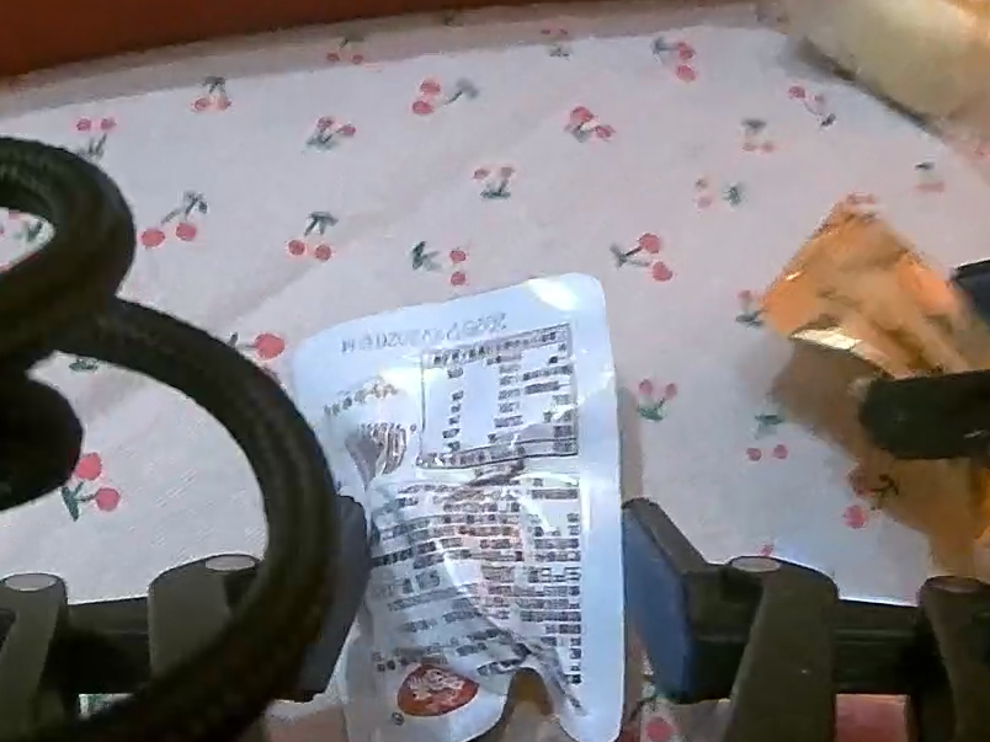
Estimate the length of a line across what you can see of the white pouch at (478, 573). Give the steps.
Real span ≈ 8.5 cm
Opposite edges: (440, 304), (500, 723)
Span in the image = √((500 - 440)² + (723 - 304)²) = 423 px
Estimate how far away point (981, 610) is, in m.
0.09
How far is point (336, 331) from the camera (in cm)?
19.1
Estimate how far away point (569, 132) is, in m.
0.25
